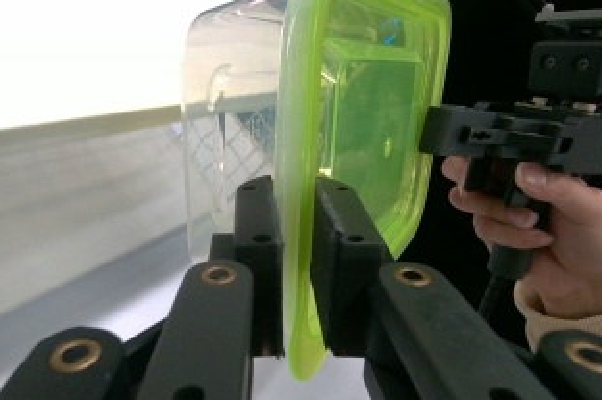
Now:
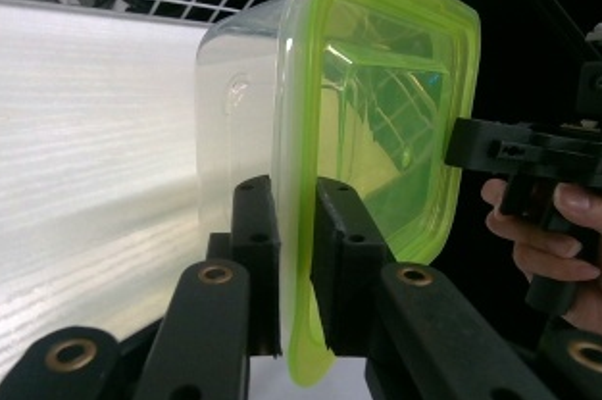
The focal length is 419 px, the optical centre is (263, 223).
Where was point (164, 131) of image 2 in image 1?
[107, 68]
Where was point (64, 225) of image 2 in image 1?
[0, 142]
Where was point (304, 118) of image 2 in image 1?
moved
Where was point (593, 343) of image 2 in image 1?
on the gripper
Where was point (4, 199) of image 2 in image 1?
out of view
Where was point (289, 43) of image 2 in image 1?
moved
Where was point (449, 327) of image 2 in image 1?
on the gripper
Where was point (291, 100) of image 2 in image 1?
moved
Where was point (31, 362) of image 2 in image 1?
on the gripper
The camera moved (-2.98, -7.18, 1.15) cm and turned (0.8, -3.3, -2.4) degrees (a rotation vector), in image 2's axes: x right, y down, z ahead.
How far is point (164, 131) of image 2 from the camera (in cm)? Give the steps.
In image 1: (107, 68)
Lens distortion: small
With the camera's turn undone = (107, 68) rotated by (-0.8, 3.3, 2.4) degrees = (141, 72)
Shift in y = 72 − 131 = -59 px
Pixels from centre = 72 − 223 = -151 px
Depth = (focal length × move down − pixels from centre × move ahead) / shift = (419 × (-7.18) − (-151) × 1.15) / (-59) = (-3008.42 − (-173.65)) / (-59) = -2834.77 / (-59) = 48.0 cm
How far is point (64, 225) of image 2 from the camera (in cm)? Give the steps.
In image 1: (0, 142)
Lens distortion: small
With the camera's turn undone = (0, 142) rotated by (-0.8, 3.3, 2.4) degrees = (36, 141)
Shift in y = 141 − 225 = -84 px
Pixels from centre = 141 − 223 = -82 px
Depth = (focal length × move down − pixels from centre × move ahead) / shift = (419 × (-7.18) − (-82) × 1.15) / (-84) = (-3008.42 − (-94.3)) / (-84) = -2914.12 / (-84) = 34.7 cm
